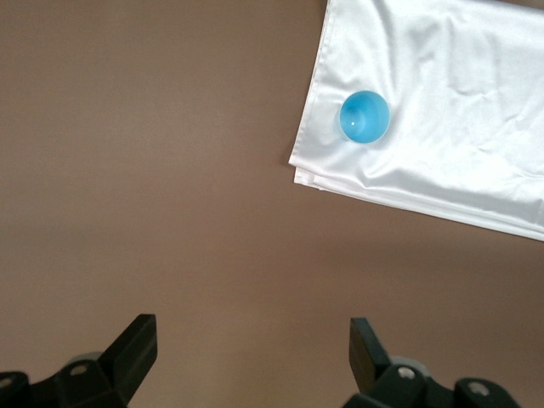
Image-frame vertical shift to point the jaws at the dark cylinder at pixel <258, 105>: dark cylinder not visible
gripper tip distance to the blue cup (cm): 41.0
